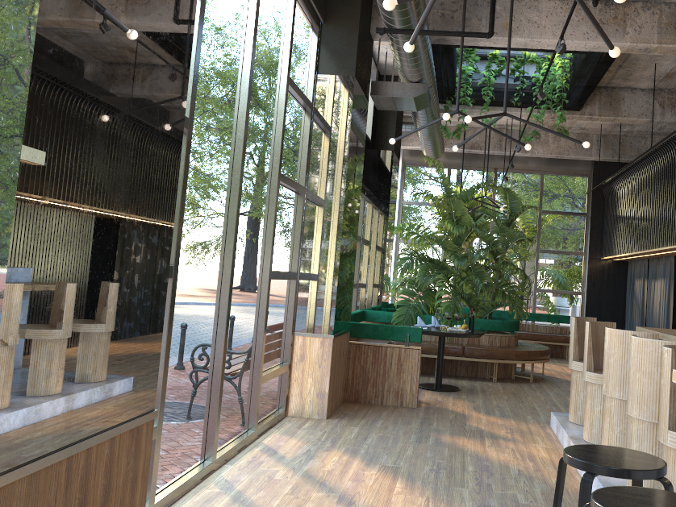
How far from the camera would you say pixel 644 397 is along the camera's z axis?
413cm

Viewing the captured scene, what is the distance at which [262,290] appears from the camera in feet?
19.3

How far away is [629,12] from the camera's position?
23.4ft

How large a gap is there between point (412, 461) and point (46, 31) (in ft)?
14.0

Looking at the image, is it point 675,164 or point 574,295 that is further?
point 574,295

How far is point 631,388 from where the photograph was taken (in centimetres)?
427

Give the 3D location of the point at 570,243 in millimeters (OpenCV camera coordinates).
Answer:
(4788, -210, 14387)

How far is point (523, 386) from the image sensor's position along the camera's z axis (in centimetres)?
974

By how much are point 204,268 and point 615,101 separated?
7901 mm

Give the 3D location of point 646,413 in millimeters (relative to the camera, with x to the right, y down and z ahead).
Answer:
(1817, 948, 4116)

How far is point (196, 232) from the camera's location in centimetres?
441

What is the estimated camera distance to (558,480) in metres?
3.07

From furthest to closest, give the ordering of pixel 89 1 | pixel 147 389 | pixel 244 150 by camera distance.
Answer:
pixel 244 150, pixel 147 389, pixel 89 1

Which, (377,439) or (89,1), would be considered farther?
(377,439)

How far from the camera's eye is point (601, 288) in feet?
46.0

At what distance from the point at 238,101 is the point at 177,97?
2.11 metres

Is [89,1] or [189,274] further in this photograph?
[189,274]

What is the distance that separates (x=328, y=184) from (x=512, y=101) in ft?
14.5

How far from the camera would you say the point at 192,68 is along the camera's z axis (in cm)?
400

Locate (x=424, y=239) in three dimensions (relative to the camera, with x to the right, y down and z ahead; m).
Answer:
(1.42, -0.23, 11.67)

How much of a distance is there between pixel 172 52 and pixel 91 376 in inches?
48.6

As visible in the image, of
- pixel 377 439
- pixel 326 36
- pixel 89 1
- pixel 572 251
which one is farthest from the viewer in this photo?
pixel 572 251

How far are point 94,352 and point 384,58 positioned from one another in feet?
27.4
